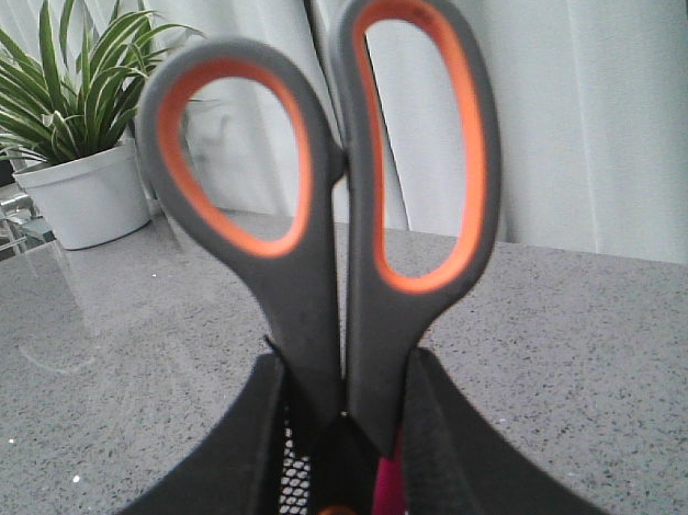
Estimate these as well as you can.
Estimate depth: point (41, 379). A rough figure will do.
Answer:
Depth: 18 inches.
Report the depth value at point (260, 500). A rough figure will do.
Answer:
Somewhere near 3 inches.
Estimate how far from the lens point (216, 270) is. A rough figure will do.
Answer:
Point (216, 270) sits about 23 inches away.
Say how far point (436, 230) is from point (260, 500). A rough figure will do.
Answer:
Just about 19 inches.
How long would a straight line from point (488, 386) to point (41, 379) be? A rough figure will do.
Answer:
Straight line: 14 inches.
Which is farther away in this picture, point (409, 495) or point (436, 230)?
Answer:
Point (436, 230) is further away.
